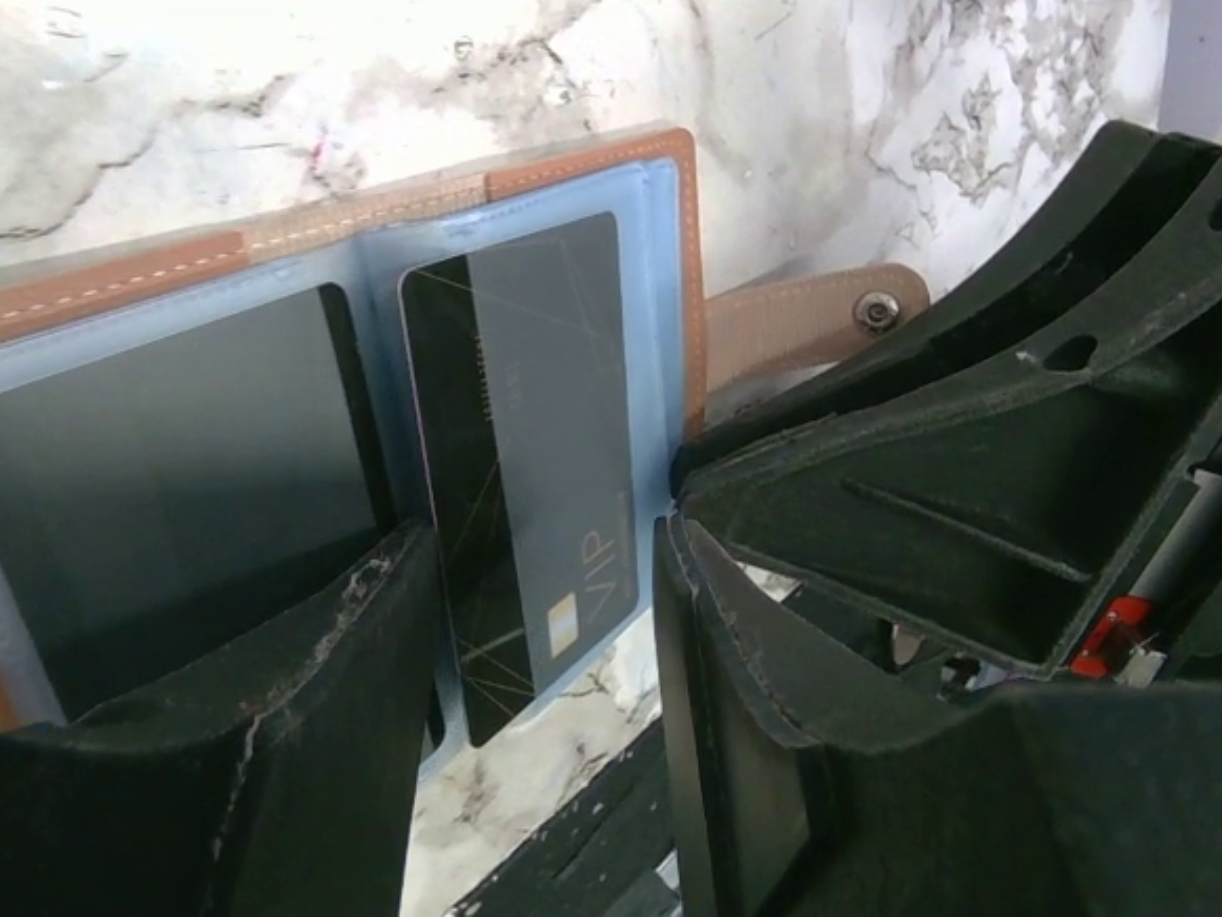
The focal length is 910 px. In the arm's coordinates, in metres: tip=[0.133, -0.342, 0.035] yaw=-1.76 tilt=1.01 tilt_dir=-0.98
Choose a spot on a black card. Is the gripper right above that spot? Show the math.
Black card: at (510, 308)
Where the gripper would land: (500, 521)
Error right in the picture ≈ 0.002 m
Error up in the picture ≈ 0.037 m
Picture right, in the arm's axes = (cos(yaw), sin(yaw)) = (cos(-1.76), sin(-1.76)) = (-0.188, -0.982)
Picture up, in the arm's axes = (-sin(yaw), cos(yaw)) = (0.982, -0.188)
Move = error right × picture right + error up × picture up = 0.002 × (-0.188, -0.982) + 0.037 × (0.982, -0.188) = (0.036, -0.009) m
Target = tip + move = (0.133, -0.342) + (0.036, -0.009) = (0.169, -0.351) m
Length of the move = √(0.036² + (-0.009)²) = 0.037 m
Lined up (within 0.02 m)? 0.037 ≥ 0.02, so no
